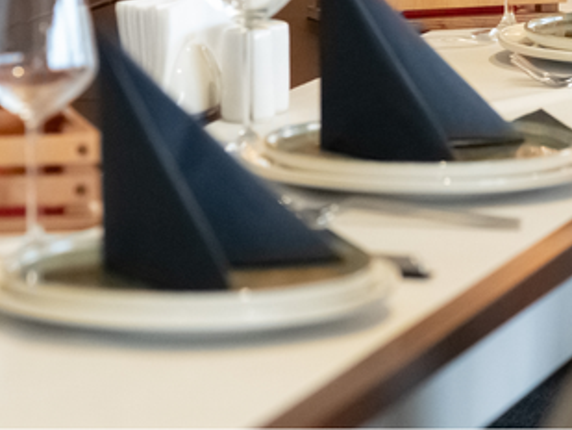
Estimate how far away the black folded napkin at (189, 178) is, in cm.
173.6
